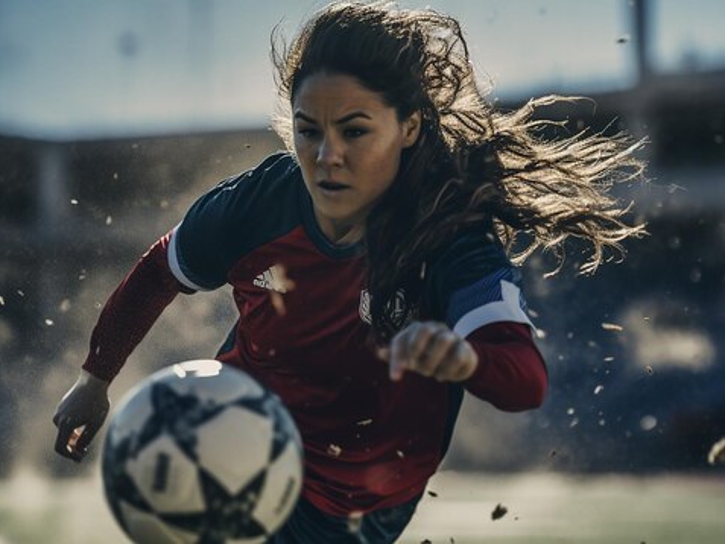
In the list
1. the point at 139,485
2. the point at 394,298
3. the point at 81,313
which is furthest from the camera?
the point at 81,313

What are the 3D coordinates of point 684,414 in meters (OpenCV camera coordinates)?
(3.97, 1.75, 16.20)

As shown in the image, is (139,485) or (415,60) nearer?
(139,485)

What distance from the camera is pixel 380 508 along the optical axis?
13.3 ft

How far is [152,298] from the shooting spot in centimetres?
446

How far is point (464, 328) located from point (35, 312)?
56.3 feet

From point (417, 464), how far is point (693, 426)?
12.6m

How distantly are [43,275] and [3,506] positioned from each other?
39.0ft

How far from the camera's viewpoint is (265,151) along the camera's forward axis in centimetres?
1968

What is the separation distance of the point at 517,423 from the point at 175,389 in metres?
13.9

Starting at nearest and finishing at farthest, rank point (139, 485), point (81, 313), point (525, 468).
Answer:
point (139, 485), point (525, 468), point (81, 313)

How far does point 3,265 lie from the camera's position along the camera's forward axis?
2122 centimetres

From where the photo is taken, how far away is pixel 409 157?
13.4 feet

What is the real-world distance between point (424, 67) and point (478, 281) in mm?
952

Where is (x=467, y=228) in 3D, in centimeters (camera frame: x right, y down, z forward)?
(30, -13, 380)

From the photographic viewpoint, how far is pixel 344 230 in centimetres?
398

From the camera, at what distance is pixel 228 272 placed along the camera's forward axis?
4.28 metres

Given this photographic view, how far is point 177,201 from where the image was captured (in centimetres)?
2139

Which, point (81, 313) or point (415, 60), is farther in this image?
point (81, 313)

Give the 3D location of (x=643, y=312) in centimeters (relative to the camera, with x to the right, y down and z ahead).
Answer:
(403, 58, 1881)

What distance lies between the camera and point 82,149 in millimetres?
20321

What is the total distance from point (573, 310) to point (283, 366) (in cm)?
1434
